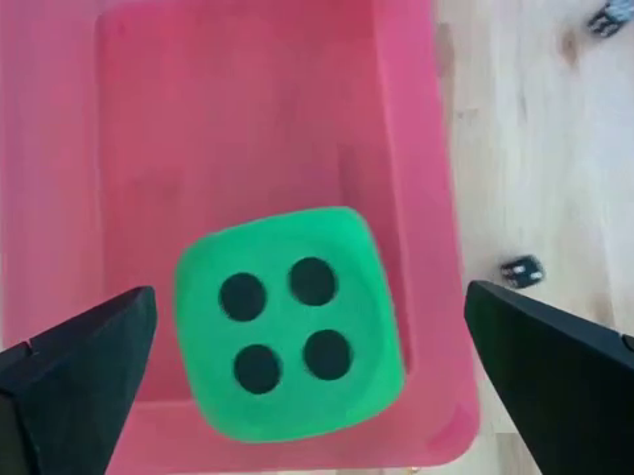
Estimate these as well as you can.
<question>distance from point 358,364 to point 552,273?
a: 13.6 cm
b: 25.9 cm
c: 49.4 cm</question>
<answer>a: 13.6 cm</answer>
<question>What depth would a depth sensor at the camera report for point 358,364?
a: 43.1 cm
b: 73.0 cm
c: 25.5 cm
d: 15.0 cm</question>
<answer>d: 15.0 cm</answer>
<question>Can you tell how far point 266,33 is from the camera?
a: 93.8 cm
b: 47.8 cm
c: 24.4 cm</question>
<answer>c: 24.4 cm</answer>
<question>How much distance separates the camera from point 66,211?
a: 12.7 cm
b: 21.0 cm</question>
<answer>b: 21.0 cm</answer>
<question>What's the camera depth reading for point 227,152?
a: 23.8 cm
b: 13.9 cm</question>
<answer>a: 23.8 cm</answer>
